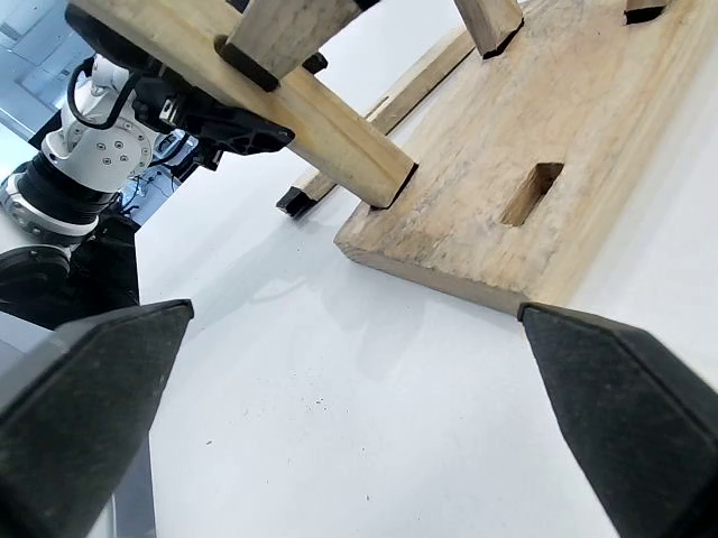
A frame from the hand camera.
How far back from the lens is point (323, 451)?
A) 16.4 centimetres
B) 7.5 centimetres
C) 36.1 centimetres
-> A)
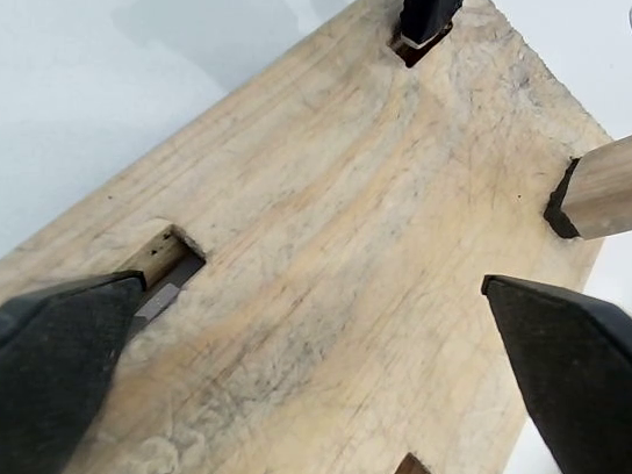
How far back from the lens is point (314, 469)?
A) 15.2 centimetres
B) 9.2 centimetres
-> B)
